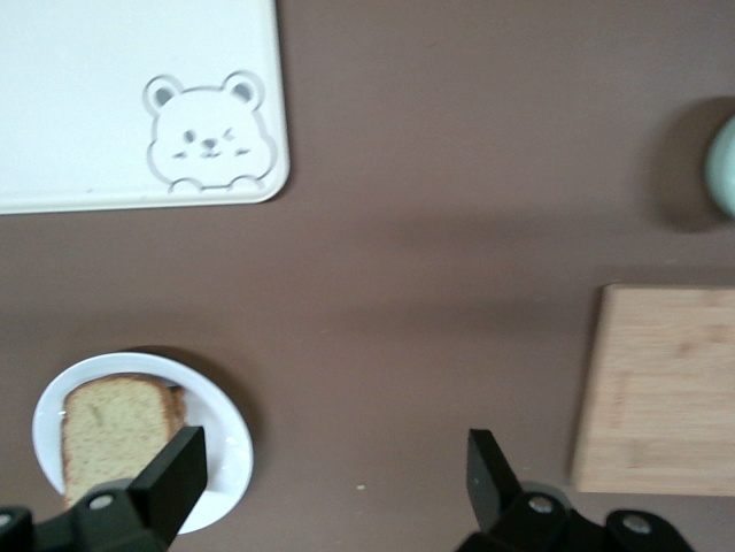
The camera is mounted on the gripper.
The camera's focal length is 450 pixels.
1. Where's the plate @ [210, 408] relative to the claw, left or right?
The plate @ [210, 408]? left.
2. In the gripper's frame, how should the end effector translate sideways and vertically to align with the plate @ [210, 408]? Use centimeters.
Shift 15.3cm to the left and 11.0cm down.
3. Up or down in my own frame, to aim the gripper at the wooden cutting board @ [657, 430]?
Move the gripper down.
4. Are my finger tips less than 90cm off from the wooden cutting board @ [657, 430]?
yep
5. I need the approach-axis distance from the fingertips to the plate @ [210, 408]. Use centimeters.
Looks like 28.8cm.
